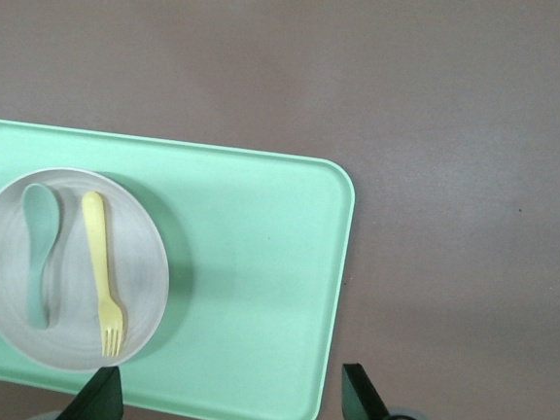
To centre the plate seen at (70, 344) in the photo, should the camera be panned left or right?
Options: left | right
left
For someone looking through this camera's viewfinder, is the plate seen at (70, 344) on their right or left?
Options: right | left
left
